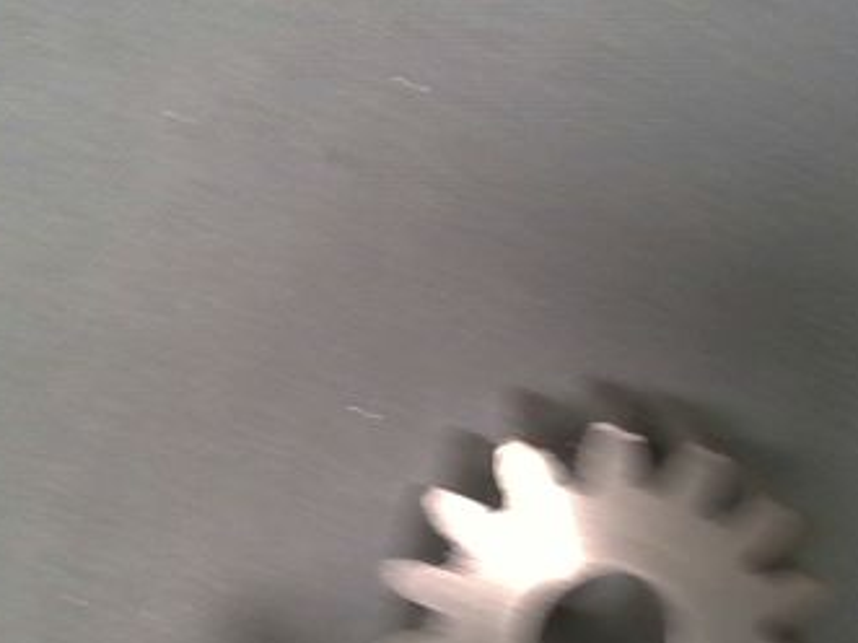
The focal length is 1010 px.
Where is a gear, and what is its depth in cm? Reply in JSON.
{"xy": [561, 532], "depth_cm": 9.3}
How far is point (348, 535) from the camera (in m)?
0.119
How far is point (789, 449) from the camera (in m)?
0.114
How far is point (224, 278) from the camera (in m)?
0.112
